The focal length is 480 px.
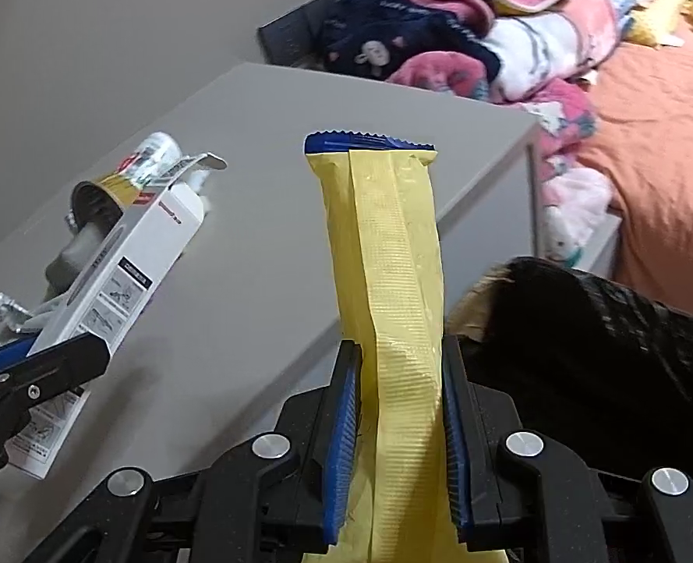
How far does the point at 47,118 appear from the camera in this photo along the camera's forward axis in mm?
517

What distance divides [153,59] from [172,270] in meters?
0.391

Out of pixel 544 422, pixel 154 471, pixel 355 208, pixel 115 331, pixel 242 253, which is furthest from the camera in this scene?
pixel 544 422

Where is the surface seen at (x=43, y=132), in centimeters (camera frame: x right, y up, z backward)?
(-41.1, 18.4, -52.2)

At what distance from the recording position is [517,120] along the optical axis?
363mm

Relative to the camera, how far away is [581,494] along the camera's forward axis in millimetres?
61

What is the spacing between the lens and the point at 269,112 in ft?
1.663

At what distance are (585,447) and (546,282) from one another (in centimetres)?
19.0

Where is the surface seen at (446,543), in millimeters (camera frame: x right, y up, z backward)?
(18, -53, -83)

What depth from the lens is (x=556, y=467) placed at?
0.225 feet

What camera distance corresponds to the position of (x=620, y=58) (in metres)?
0.884

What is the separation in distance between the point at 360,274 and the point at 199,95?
0.617 m

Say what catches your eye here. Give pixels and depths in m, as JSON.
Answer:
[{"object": "yellow wrapper", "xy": [394, 334], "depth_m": 0.109}, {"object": "black bag", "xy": [671, 381], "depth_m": 0.299}]

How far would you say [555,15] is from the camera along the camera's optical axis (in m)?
0.698

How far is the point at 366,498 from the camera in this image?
0.090 metres

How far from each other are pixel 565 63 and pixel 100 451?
864 mm

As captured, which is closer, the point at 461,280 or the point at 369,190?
the point at 369,190

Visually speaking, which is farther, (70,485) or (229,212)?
(229,212)
